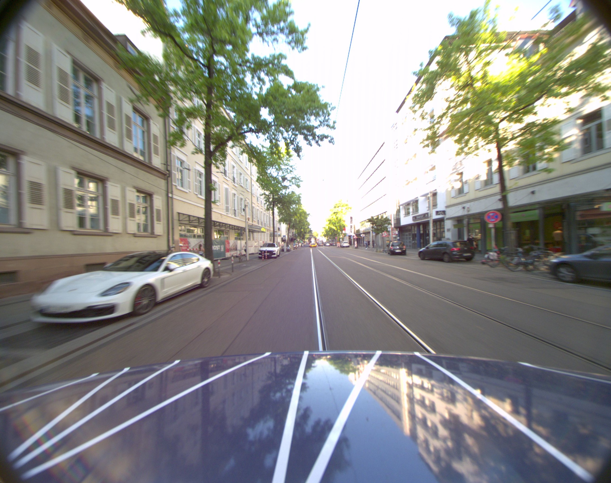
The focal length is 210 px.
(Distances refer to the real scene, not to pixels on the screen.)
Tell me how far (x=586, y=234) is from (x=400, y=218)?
2258 cm

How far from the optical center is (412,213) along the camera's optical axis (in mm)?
28841

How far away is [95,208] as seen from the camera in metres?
9.76

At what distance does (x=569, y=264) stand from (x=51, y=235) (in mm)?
17901

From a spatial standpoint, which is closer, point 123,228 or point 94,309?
point 94,309

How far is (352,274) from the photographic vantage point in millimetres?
10609

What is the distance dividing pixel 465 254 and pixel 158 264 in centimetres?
1617

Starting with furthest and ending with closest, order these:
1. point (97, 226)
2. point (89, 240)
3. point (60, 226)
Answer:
point (97, 226) > point (89, 240) > point (60, 226)

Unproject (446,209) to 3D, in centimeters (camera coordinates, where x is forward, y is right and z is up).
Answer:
(2147, 1399, 348)

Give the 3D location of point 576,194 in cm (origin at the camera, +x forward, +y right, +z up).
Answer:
(1094, 1376, 251)

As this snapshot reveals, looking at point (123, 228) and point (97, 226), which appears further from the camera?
point (123, 228)

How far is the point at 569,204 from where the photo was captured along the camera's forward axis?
429 inches

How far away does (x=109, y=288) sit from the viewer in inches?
188

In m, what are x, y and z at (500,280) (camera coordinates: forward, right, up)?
(8.28, 7.46, -1.40)

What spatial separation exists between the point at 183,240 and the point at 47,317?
11675 millimetres

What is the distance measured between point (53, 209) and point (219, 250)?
12431 millimetres

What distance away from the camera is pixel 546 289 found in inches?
267

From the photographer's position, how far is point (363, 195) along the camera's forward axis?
54.1 meters

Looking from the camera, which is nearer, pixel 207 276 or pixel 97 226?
pixel 207 276

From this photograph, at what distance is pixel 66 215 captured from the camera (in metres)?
8.15

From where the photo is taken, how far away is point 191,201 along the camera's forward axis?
1685cm

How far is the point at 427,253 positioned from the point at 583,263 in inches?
376

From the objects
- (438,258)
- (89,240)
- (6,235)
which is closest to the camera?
(6,235)
